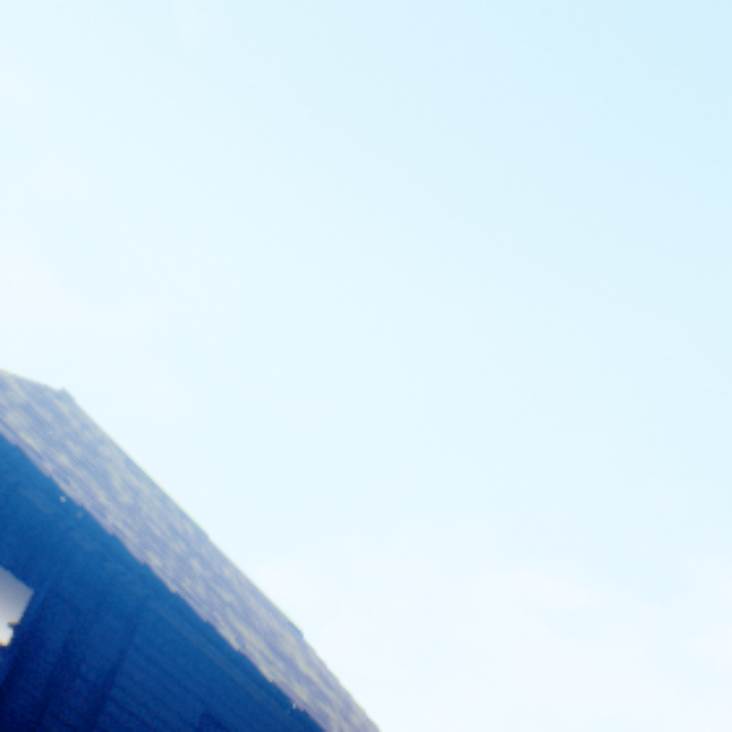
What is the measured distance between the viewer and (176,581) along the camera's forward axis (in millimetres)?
11551

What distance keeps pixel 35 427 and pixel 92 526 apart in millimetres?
1938

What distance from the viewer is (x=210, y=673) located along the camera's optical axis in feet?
38.6

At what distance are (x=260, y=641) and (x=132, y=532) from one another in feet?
13.6

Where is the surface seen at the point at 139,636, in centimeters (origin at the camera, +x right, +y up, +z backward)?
(-294, -340, -1066)

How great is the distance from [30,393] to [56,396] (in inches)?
97.1

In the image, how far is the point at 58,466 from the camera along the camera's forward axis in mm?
10178

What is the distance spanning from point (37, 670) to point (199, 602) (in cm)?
308

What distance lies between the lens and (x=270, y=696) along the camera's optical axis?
1244cm

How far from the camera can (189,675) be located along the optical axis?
11396mm

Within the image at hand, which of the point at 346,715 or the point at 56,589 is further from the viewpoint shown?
the point at 346,715

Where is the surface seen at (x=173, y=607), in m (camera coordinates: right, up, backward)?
(-2.53, -3.06, -10.77)

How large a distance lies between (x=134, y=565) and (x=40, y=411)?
3.25 m

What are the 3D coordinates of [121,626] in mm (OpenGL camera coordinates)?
(-3106, -3205, -10401)

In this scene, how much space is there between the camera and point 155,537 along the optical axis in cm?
1284

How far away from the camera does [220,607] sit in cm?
1339

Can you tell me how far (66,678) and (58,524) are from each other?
173cm

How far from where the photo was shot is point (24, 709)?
29.5ft

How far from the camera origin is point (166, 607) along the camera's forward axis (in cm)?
1090
